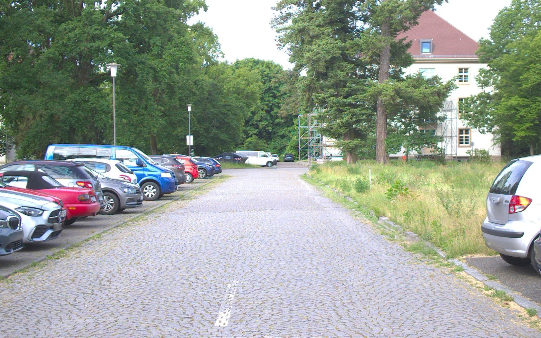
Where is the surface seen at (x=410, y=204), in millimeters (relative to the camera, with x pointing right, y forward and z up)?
(3444, 23412, -933)

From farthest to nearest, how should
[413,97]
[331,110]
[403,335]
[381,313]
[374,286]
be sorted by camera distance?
[331,110], [413,97], [374,286], [381,313], [403,335]

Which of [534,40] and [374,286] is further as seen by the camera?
[534,40]

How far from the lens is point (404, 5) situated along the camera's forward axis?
69736 millimetres

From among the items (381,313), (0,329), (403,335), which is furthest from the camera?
(381,313)

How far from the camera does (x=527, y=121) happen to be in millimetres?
79706

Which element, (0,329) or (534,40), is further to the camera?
(534,40)

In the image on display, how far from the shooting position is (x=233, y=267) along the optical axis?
12.8 meters

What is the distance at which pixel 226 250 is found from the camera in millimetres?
15113

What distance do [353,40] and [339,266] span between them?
219ft

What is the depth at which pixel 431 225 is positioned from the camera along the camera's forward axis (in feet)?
56.3

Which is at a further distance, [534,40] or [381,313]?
[534,40]

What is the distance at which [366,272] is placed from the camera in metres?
12.4

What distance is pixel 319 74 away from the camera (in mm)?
79539

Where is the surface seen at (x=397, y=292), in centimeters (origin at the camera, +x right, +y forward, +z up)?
(143, 1071, -140)

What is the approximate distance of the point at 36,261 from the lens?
14437 mm

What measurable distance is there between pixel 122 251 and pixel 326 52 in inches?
2292

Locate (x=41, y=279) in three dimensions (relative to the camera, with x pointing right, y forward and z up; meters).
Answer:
(-2.94, 12.50, -1.47)

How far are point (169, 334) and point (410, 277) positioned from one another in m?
4.63

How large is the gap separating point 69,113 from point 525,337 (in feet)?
219

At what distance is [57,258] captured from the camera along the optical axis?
49.4ft

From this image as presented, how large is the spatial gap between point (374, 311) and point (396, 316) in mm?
390

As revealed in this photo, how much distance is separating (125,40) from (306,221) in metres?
60.2
